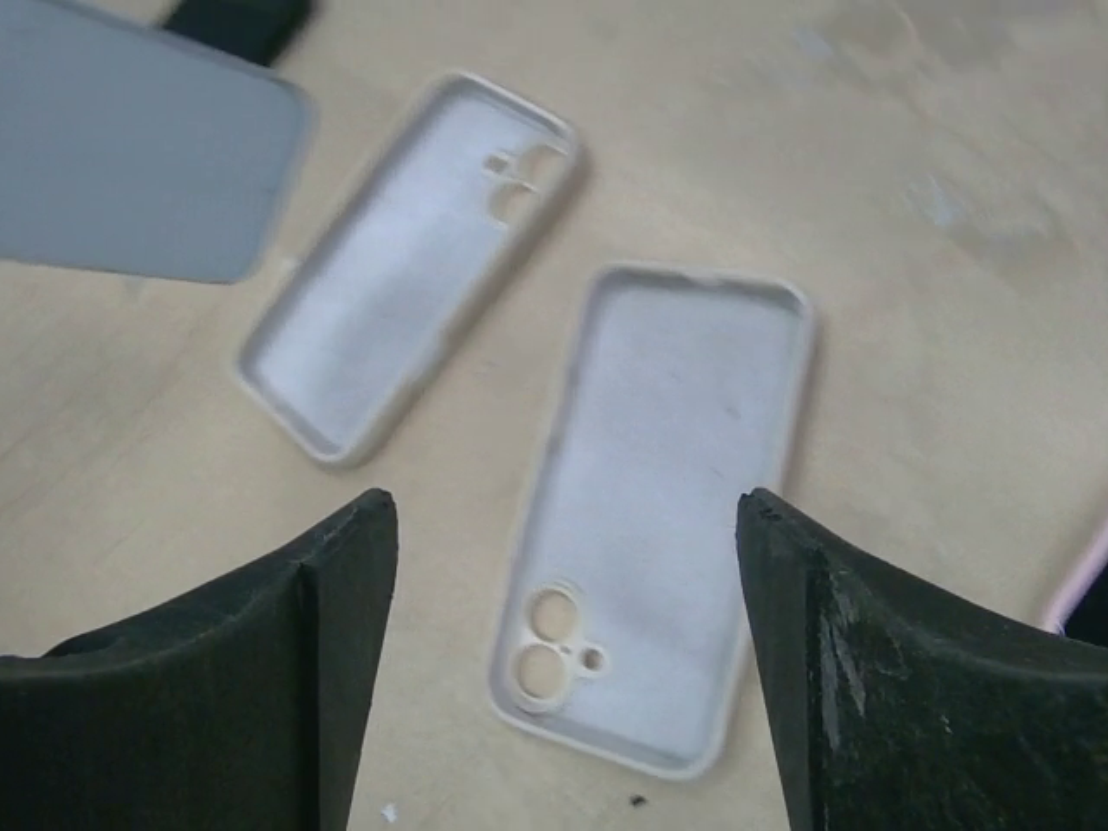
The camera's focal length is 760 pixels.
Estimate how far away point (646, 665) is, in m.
0.228
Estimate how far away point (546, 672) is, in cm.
23.7
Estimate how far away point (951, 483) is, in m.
0.214
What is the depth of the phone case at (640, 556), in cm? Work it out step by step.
True span: about 15.6 cm
Edge pixels: (596, 753), (705, 274)
Apparent span = sqrt((705 - 596)^2 + (753 - 274)^2) = 491 px
Depth = focal length * true span / apparent span = 760 * 15.6 / 491 = 24.1 cm
